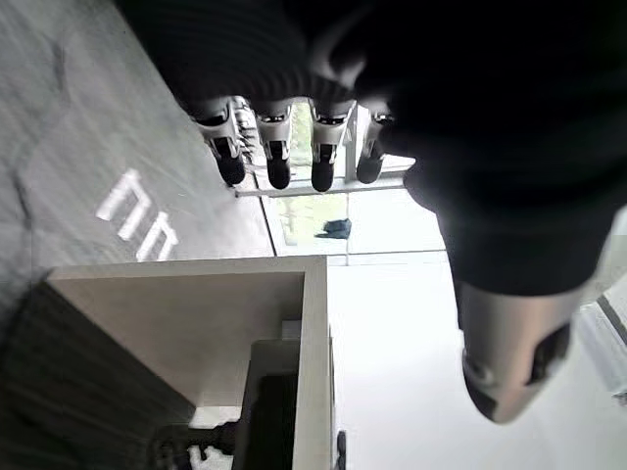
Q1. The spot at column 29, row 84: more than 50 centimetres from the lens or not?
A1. yes

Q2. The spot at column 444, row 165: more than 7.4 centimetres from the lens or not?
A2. no

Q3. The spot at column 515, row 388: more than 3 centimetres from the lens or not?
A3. yes

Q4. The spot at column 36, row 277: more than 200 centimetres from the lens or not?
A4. no

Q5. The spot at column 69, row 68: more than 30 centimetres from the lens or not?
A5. yes

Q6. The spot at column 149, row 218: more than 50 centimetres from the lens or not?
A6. yes

